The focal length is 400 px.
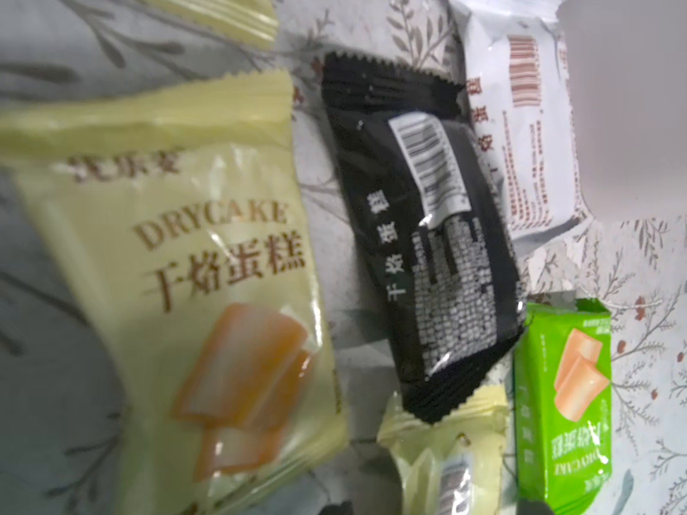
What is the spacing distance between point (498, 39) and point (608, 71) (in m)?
0.050

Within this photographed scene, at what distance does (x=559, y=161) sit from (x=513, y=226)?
0.030m

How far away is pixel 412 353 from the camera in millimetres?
96

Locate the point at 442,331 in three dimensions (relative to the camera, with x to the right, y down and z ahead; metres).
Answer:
(0.024, 0.017, 0.094)

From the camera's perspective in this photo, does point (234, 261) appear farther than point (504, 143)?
No

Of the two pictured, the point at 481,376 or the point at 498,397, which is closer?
the point at 481,376

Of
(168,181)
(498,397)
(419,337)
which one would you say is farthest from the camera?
(498,397)

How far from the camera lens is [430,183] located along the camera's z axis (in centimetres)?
10.0

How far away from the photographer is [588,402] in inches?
5.33

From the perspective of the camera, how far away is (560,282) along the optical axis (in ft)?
0.502

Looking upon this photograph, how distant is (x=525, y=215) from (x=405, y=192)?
0.162ft

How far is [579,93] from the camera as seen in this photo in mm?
146

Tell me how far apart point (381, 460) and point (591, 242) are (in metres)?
0.128

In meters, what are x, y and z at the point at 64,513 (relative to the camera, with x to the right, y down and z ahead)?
(-0.051, 0.045, 0.085)

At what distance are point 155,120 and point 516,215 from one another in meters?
0.098

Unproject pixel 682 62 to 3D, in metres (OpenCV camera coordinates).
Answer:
(0.110, -0.060, 0.116)

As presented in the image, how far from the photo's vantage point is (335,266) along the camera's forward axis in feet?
0.361

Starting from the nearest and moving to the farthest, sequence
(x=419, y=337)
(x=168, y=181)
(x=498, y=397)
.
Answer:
(x=168, y=181) → (x=419, y=337) → (x=498, y=397)

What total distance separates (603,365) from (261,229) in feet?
0.451

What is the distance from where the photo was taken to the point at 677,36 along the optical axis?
11.6cm

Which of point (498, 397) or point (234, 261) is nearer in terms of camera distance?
point (234, 261)

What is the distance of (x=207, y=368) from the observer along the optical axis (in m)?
0.074

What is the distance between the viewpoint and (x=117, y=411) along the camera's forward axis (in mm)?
89
